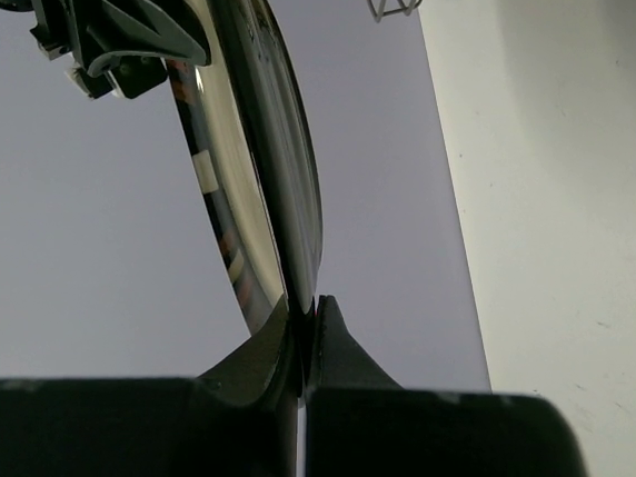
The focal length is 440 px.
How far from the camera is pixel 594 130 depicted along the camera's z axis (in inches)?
11.35

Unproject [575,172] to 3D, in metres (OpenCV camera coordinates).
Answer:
(0.194, -0.049, 0.322)

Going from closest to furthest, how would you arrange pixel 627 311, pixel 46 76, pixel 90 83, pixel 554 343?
1. pixel 627 311
2. pixel 90 83
3. pixel 554 343
4. pixel 46 76

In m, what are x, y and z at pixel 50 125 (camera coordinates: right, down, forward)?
(-0.363, -0.154, 0.599)

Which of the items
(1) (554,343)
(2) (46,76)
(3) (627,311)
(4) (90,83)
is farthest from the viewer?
(2) (46,76)

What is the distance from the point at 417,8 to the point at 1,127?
0.60 meters

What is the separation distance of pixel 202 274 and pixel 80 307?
178 millimetres

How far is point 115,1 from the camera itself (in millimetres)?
226

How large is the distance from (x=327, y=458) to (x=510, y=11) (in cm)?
42.5

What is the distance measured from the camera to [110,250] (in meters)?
0.62

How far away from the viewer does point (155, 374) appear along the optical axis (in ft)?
2.08

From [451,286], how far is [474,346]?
0.10 m

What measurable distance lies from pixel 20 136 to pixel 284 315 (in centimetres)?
64.1

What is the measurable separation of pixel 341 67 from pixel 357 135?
0.324 ft

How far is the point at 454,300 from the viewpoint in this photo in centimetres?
64.3

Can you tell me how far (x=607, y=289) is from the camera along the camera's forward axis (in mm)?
309

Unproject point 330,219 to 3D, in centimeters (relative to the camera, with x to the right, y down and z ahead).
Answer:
(1.9, -2.8, 64.3)

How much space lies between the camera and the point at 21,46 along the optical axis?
592 mm

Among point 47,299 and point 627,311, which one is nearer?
point 627,311

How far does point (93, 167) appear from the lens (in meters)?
0.61

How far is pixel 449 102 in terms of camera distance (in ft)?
1.88

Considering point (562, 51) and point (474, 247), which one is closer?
point (562, 51)

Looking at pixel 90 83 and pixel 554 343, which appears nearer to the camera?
pixel 90 83
